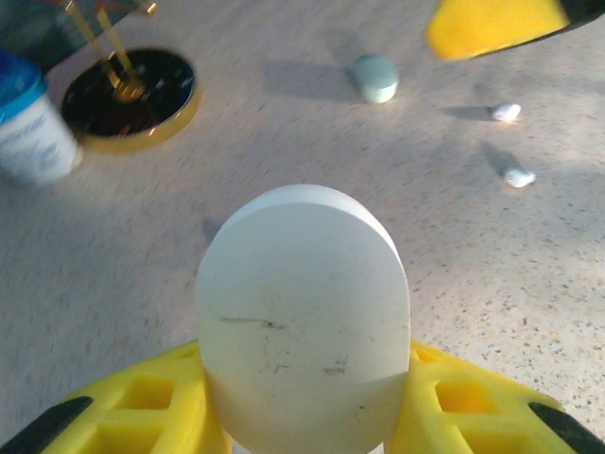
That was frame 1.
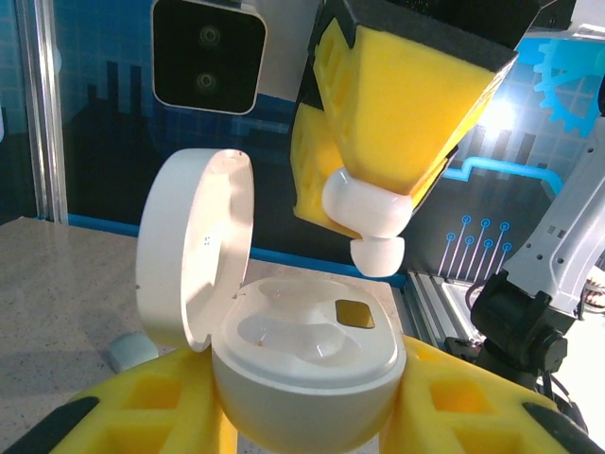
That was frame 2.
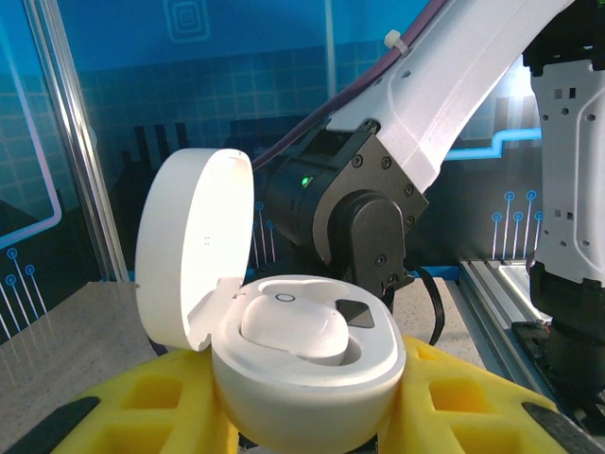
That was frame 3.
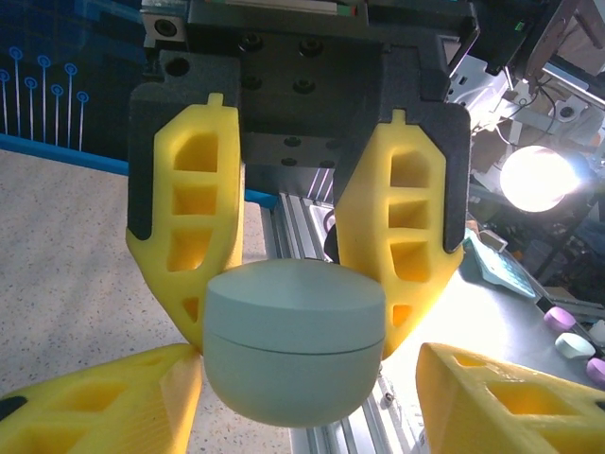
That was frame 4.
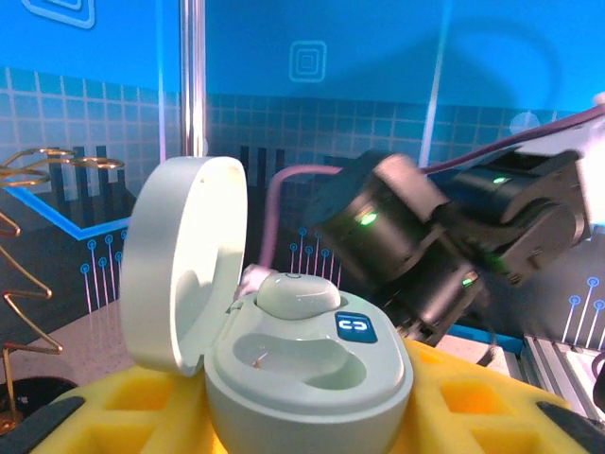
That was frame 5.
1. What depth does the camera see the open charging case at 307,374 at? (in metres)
0.067 m
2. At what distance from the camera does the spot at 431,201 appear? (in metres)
0.220 m
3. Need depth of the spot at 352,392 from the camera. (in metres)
0.057 m
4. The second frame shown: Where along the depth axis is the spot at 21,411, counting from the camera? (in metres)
0.329 m
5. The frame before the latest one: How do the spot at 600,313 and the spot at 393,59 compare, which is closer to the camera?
The spot at 393,59
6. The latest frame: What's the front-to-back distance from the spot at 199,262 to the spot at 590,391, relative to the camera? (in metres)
0.454 m
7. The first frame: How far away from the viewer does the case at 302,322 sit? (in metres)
0.066 m
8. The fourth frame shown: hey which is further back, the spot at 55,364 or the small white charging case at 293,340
The spot at 55,364
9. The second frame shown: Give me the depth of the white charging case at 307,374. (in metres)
0.068 m
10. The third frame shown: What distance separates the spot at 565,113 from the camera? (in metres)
0.292 m
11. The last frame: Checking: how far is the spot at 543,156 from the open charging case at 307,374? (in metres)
0.239 m
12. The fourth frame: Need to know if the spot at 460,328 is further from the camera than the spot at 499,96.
Yes
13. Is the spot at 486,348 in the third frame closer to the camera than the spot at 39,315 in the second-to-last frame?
No
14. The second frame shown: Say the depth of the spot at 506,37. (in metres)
0.121 m
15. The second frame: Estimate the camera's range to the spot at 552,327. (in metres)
0.361 m
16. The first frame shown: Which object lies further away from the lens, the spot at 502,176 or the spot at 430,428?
The spot at 502,176
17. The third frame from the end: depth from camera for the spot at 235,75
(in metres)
0.653 m
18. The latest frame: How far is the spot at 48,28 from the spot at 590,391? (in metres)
0.955 m
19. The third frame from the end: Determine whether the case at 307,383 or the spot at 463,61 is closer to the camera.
The case at 307,383
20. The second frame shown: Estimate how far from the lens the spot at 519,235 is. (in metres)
0.691 m
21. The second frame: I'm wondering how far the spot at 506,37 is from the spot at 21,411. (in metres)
0.446 m
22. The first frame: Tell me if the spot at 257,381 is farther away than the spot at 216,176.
No
